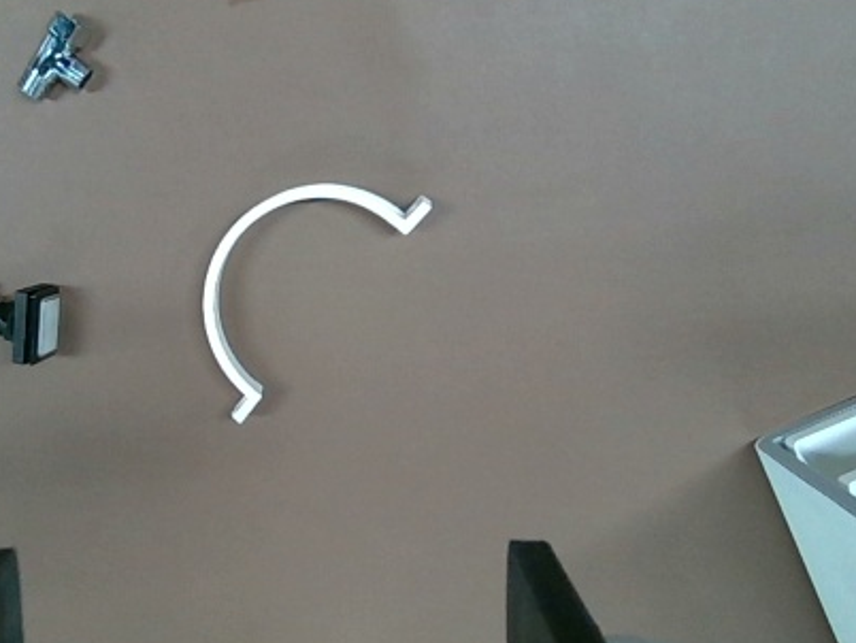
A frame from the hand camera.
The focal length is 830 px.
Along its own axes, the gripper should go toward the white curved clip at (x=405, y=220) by 6.6 cm to the right and 4.8 cm up.
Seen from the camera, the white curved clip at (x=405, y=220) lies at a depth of 54.1 cm.
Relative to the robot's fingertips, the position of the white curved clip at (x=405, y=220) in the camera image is higher.
